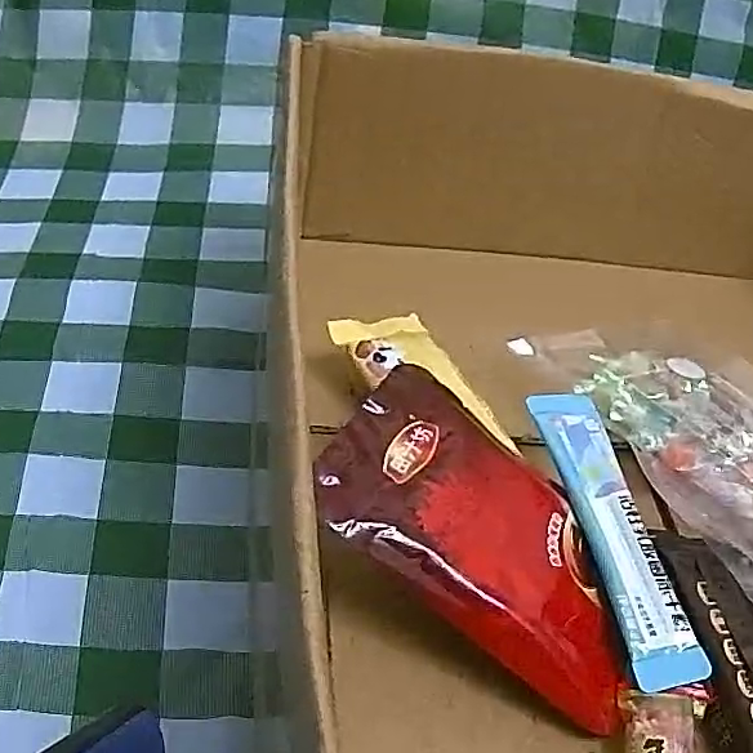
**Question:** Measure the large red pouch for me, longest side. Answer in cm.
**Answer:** 10.1 centimeters

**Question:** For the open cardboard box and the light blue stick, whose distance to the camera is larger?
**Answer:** The open cardboard box

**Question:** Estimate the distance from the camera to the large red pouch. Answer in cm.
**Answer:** 26.3 centimeters

